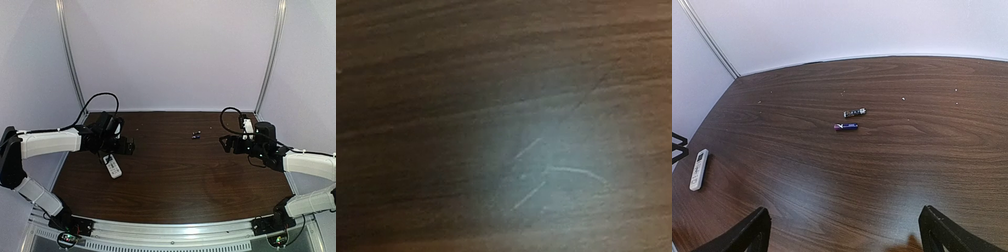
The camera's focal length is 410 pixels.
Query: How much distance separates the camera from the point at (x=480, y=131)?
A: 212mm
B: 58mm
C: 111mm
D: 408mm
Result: A: 212mm
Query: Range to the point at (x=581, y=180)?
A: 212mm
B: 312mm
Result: A: 212mm
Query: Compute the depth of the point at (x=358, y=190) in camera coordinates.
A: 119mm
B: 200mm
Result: B: 200mm
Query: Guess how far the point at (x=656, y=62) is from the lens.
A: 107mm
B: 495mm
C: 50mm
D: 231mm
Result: D: 231mm
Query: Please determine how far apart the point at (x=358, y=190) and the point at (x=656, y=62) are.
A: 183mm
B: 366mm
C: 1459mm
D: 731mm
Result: A: 183mm
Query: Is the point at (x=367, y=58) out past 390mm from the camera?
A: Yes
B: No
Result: B: No
